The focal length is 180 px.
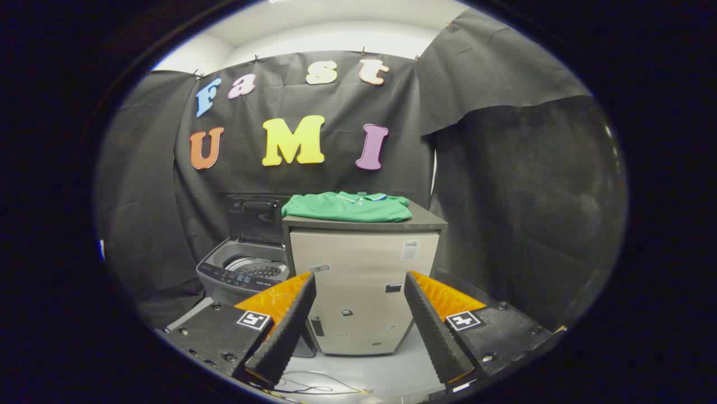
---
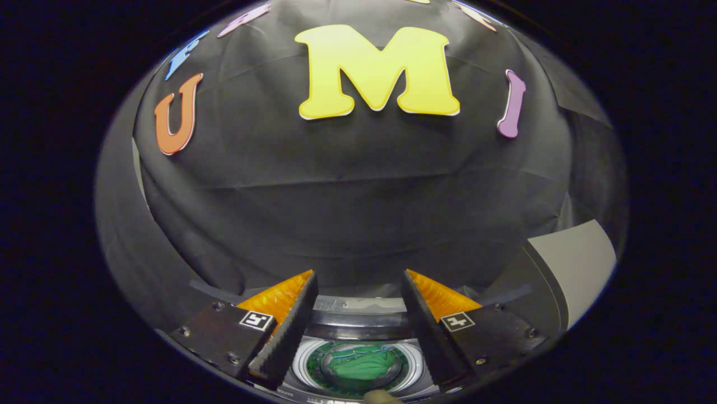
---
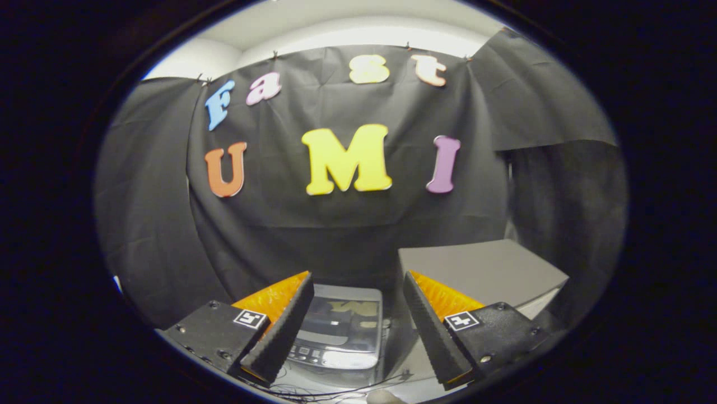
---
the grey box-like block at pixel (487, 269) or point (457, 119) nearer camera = the grey box-like block at pixel (487, 269)
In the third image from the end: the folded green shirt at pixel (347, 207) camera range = 0.446 metres
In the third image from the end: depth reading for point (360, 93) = 0.874 metres
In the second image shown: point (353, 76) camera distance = 0.291 metres
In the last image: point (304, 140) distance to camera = 0.726 metres
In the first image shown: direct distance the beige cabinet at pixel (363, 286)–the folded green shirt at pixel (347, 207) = 0.241 metres
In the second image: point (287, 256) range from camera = 0.619 metres
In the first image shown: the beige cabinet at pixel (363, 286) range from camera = 0.426 metres
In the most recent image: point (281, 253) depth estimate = 0.868 metres
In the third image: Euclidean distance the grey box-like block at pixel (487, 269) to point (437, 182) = 0.563 metres
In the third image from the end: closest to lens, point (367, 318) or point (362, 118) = point (367, 318)
